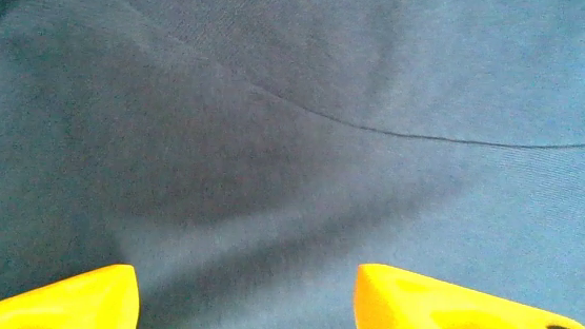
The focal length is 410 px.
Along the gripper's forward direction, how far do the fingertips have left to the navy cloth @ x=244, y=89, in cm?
2.6
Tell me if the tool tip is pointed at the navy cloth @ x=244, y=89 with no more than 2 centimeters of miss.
nope
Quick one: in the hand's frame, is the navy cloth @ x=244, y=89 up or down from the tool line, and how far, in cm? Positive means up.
3.7
